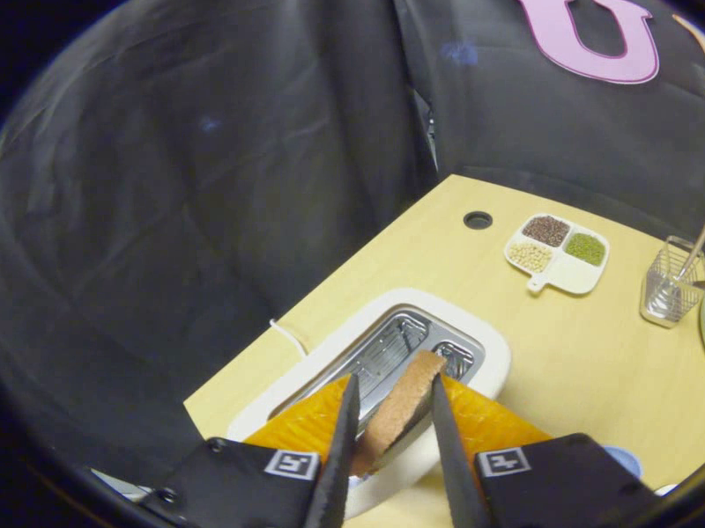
* **depth difference (the point at (404, 163) farther than the point at (395, 329)):** 46.7 cm
* **measured distance the point at (395, 329) to the point at (441, 353):** 4.1 cm
* **depth of the point at (567, 175):** 50.0 cm
* **the point at (441, 353) camera depth:** 17.8 cm
* **the point at (514, 345) depth (from camera):** 30.1 cm
* **the point at (521, 380) depth (from camera):** 26.5 cm
